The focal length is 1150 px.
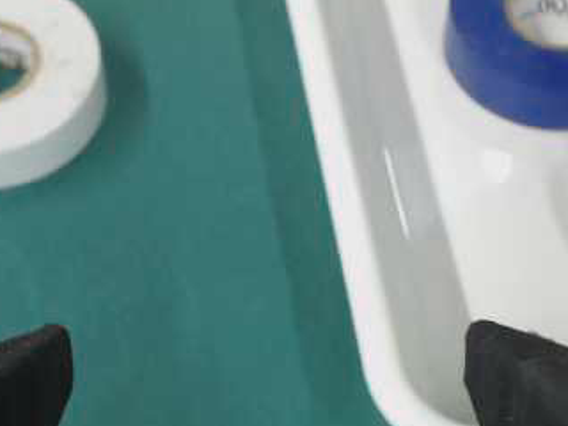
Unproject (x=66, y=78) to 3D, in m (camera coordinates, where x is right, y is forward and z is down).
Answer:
(-0.070, 0.376, -0.043)

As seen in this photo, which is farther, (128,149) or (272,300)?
(128,149)

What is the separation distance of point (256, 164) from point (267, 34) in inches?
2.23

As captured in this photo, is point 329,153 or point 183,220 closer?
point 329,153

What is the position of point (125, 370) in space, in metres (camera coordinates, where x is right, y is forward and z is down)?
(-0.047, 0.337, 0.046)

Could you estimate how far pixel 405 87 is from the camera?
1.311ft

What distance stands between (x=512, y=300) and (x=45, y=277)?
14.4 cm

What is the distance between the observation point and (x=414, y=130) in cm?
38.9

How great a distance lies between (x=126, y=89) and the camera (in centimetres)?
39.8

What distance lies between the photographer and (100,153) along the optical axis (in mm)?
382

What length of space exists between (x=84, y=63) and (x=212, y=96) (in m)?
0.045

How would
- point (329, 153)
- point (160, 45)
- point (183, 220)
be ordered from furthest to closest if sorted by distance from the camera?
point (160, 45) → point (183, 220) → point (329, 153)

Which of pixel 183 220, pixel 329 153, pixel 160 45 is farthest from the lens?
pixel 160 45

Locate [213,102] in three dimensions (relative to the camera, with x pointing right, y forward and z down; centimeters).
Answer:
(-2.4, 39.6, -3.7)

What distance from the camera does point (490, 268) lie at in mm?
360

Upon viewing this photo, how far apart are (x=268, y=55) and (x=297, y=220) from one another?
2.74 inches

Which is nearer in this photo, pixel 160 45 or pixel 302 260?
pixel 302 260

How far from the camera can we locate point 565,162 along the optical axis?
1.257 feet

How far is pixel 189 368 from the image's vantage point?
0.338 m

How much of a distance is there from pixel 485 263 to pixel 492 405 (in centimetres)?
22.4

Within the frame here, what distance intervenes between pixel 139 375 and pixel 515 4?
0.181m

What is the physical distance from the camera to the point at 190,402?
332mm

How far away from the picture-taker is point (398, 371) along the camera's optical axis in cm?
29.7
